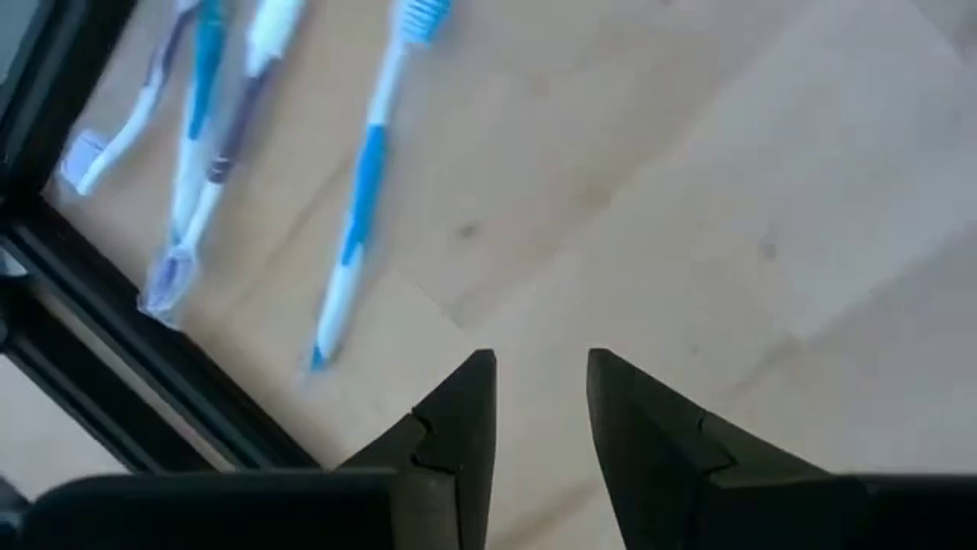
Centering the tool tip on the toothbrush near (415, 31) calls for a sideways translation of 1.6 in to the left.
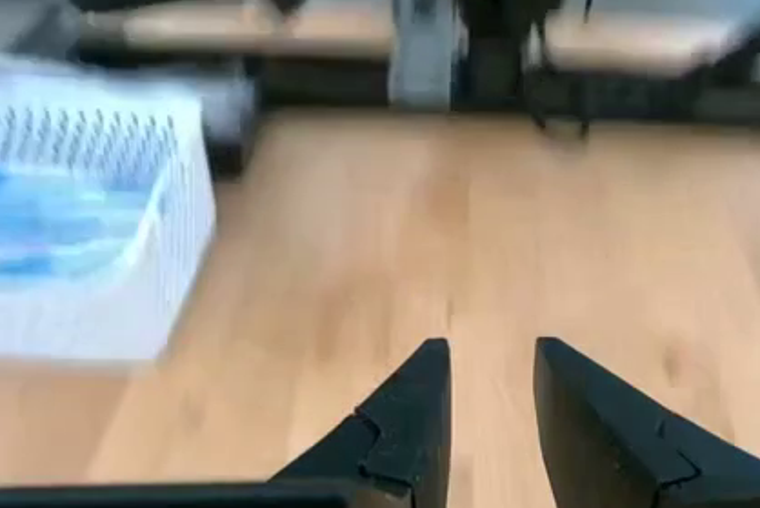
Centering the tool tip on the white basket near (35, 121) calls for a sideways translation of 10.0 in to the left.
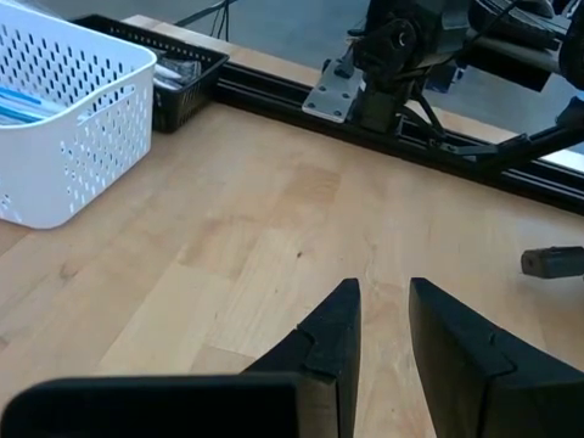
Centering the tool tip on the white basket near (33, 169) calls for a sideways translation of 7.6 in to the left.
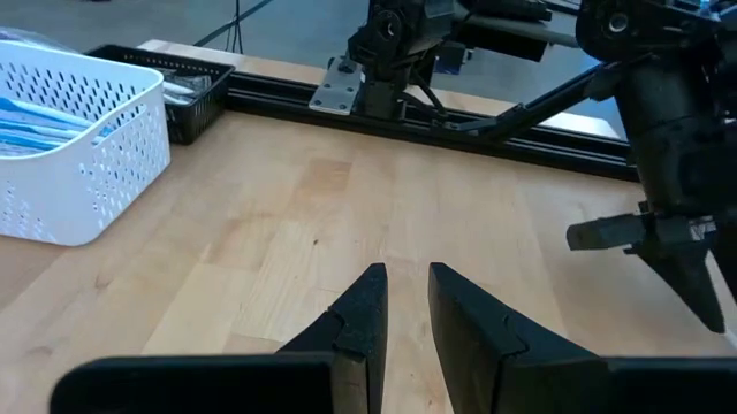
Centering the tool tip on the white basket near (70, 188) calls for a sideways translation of 8.1 in to the left.
